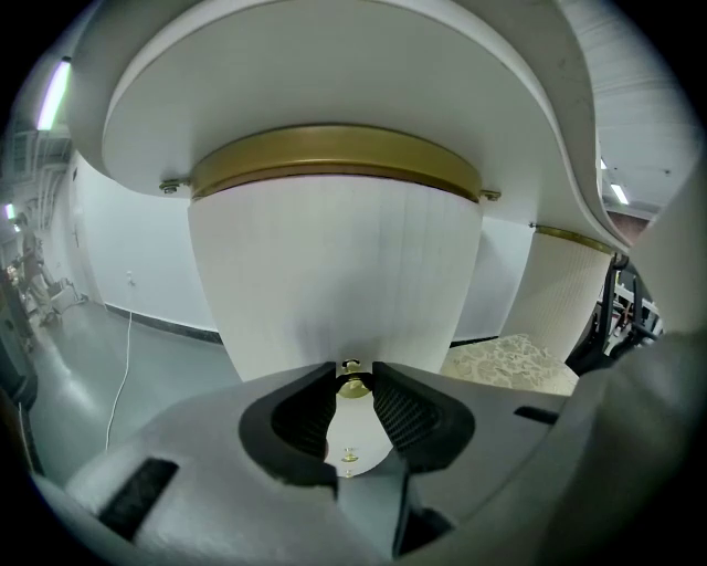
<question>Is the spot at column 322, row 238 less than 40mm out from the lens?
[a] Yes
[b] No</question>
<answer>b</answer>
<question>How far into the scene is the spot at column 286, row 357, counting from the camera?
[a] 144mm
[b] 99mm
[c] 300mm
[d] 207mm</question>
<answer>b</answer>
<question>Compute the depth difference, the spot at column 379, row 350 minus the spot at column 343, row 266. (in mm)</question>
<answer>20mm</answer>
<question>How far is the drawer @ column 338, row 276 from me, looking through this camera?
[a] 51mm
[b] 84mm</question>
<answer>b</answer>
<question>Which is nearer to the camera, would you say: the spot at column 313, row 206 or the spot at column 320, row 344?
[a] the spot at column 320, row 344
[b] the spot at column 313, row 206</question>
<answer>b</answer>
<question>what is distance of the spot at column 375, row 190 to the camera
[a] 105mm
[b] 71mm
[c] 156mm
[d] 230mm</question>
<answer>b</answer>
